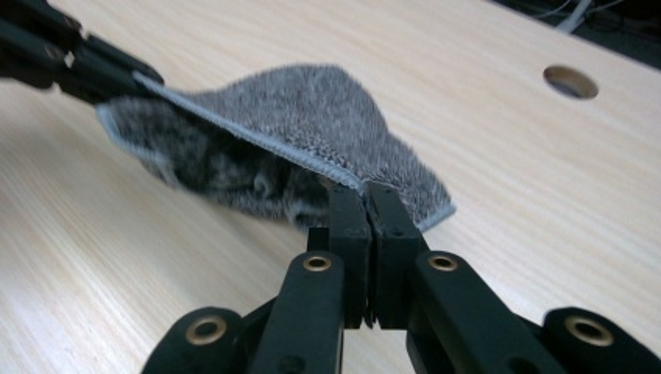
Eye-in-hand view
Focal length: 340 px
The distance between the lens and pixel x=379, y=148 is 8 in.
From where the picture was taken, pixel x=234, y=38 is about 12 in away.
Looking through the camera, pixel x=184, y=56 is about 12 in away.
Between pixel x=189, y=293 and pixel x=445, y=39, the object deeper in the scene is pixel x=445, y=39.
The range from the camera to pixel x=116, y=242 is 8 in.
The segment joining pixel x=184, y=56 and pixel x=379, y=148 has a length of 8 in.
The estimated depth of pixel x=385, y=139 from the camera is 8 in.
